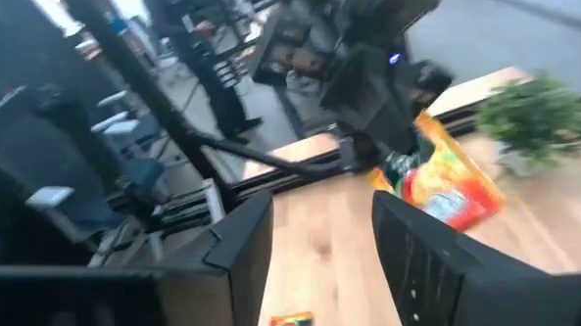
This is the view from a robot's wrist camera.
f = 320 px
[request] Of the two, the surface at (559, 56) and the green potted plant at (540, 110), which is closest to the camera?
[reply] the green potted plant at (540, 110)
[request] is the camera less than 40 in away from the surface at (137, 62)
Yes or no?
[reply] yes
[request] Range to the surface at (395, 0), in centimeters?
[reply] 23.4 cm
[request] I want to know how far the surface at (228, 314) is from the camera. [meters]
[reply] 0.066 m
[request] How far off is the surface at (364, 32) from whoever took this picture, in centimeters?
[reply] 24.8 cm
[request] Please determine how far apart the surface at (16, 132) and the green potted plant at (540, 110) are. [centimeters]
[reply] 228.8 cm
